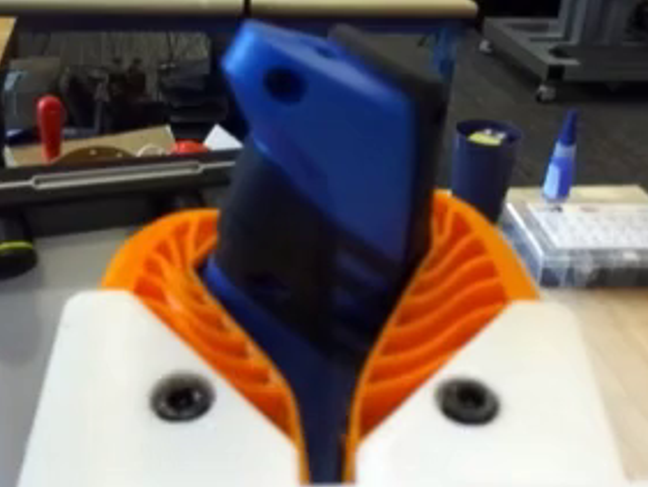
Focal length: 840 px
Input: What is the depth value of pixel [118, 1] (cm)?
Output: 209.3 cm
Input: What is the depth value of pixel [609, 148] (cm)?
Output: 325.1 cm
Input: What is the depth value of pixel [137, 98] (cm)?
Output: 278.0 cm
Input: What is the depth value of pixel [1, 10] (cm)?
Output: 199.0 cm
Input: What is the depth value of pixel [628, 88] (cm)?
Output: 392.2 cm
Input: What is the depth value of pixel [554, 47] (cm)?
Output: 395.8 cm
